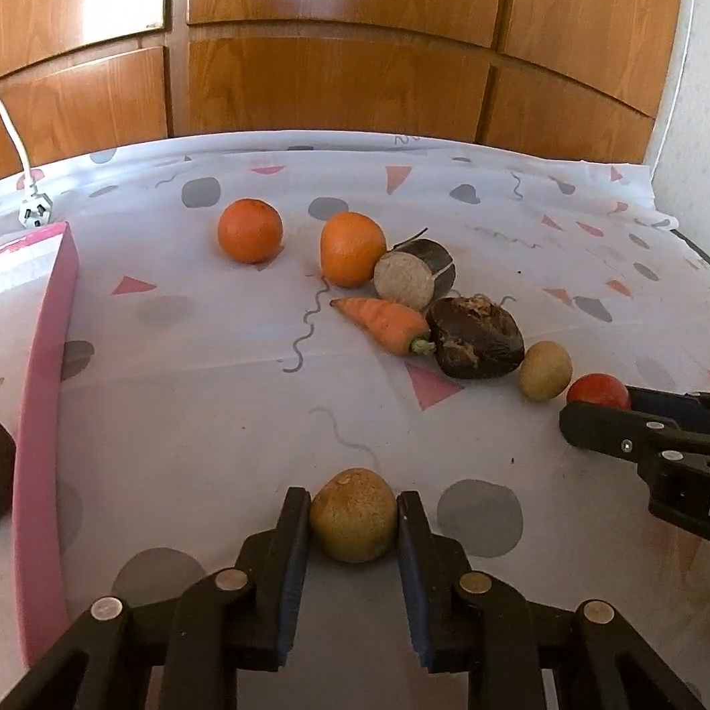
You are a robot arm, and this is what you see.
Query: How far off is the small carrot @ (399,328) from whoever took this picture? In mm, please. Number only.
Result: 171
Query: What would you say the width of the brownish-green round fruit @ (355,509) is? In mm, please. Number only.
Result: 23
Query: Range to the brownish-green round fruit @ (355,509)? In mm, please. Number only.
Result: 104
